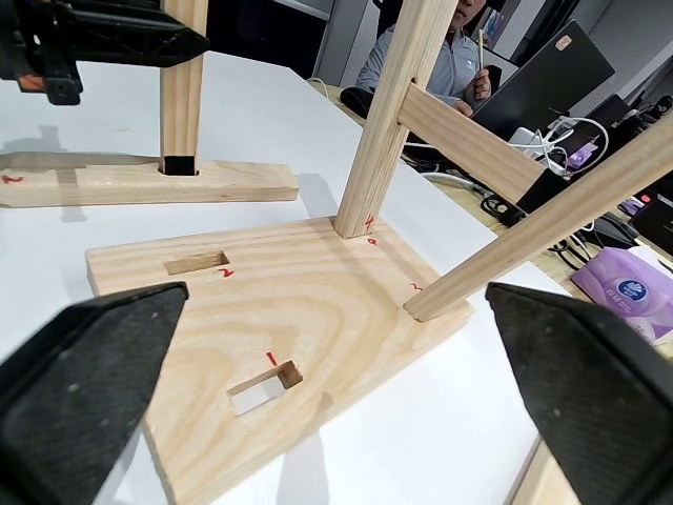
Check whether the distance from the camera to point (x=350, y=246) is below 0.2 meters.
No.
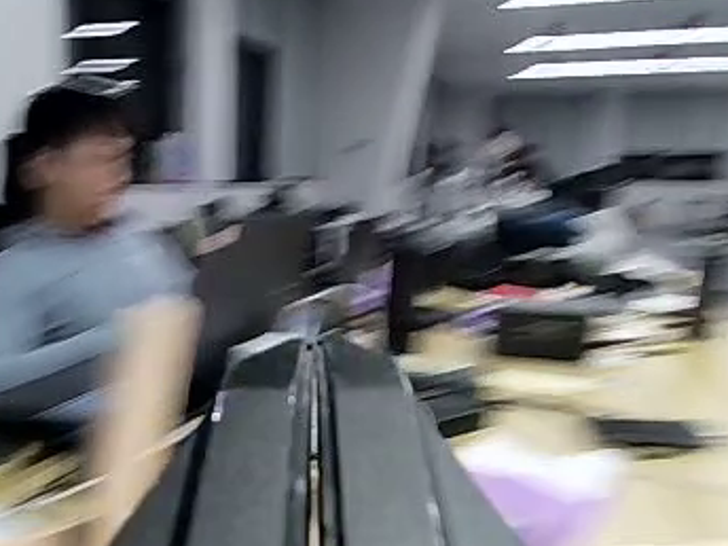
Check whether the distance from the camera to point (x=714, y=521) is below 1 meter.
Yes.
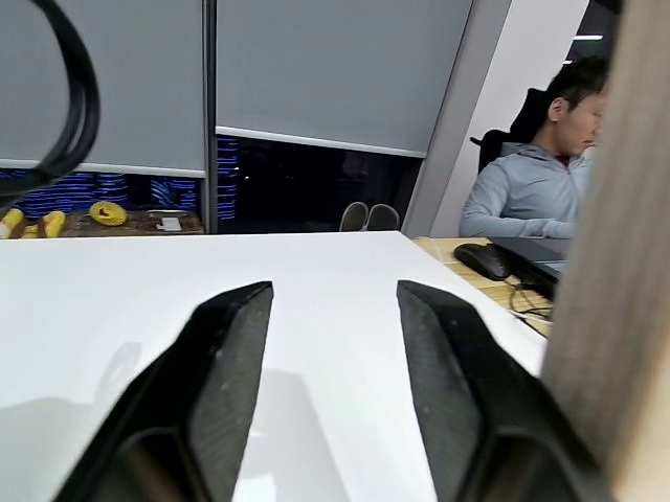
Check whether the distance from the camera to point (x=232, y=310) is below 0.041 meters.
No.
